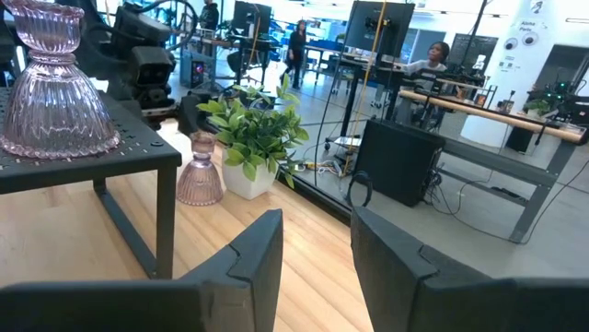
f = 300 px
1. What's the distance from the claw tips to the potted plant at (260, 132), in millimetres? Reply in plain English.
The distance from the fingertips to the potted plant at (260, 132) is 316 mm.
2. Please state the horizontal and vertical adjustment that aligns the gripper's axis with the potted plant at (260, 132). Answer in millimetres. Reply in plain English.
The sideways and vertical offset from the gripper's axis to the potted plant at (260, 132) is 54 mm to the left and 42 mm down.
